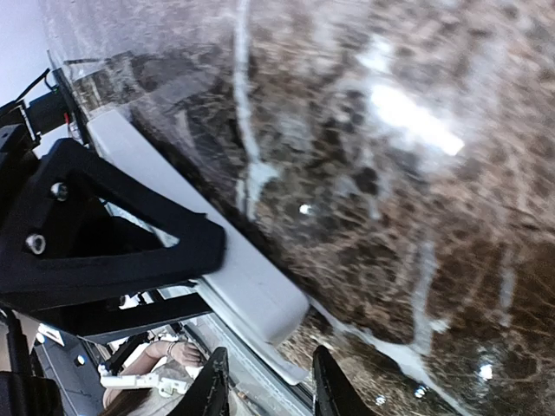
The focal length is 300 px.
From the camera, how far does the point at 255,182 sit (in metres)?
0.083

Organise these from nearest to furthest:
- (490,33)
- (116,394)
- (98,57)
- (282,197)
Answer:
(490,33) < (282,197) < (98,57) < (116,394)

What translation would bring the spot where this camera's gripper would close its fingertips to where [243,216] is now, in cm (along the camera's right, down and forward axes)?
(-0.9, -4.9, 0.6)

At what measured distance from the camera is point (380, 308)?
6.8 centimetres

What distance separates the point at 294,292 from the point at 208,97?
0.206 feet

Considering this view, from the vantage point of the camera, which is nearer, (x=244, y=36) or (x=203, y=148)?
(x=244, y=36)

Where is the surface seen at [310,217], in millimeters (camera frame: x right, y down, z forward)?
(10, 2, 71)

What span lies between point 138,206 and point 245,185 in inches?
1.49

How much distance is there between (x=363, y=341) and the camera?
0.268 ft

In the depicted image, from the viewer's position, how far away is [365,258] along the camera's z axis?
6.3cm

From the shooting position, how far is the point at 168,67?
0.087 m

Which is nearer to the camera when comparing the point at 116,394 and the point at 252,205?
the point at 252,205

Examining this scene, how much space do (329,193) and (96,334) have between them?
0.388 ft

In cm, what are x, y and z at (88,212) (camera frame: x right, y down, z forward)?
(-7.7, 0.2, 11.0)

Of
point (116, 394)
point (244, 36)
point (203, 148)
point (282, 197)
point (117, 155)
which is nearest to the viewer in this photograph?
point (244, 36)

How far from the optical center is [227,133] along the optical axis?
0.080 metres

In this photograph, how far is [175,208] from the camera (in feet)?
0.312

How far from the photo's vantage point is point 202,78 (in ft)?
0.246

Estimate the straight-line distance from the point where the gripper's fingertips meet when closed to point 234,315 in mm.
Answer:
22

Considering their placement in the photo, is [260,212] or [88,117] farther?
[88,117]

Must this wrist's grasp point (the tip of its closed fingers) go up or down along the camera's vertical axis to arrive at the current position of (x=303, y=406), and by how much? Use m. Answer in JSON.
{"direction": "down", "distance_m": 0.102}

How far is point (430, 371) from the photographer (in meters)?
0.063

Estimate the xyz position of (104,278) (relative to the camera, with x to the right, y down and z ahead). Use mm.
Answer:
(-48, 21, 76)

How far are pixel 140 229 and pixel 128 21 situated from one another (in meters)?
0.097

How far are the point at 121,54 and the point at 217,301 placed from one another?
0.117 m

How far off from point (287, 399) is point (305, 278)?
175 mm

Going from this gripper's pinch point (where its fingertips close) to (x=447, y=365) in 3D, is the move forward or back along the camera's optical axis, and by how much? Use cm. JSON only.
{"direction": "back", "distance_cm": 3.6}
